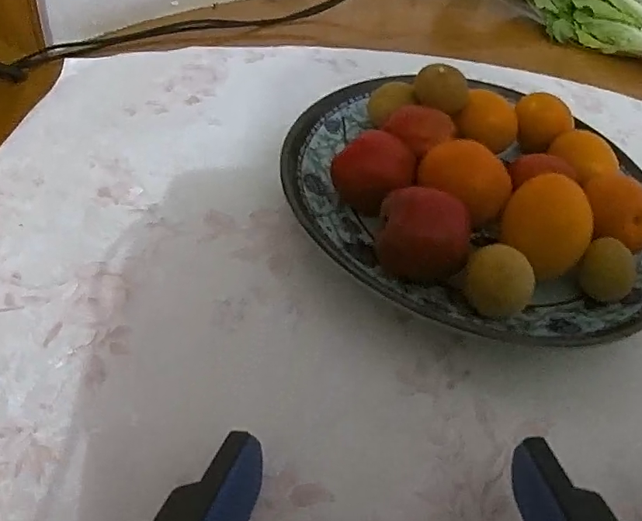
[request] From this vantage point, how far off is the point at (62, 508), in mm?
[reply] 108 mm
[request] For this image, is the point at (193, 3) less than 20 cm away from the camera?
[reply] No
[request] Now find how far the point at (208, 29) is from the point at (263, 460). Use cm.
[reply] 35.6 cm
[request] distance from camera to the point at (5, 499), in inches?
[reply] 4.2 in
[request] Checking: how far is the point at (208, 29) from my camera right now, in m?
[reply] 0.363 m
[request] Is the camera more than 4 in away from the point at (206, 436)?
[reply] Yes
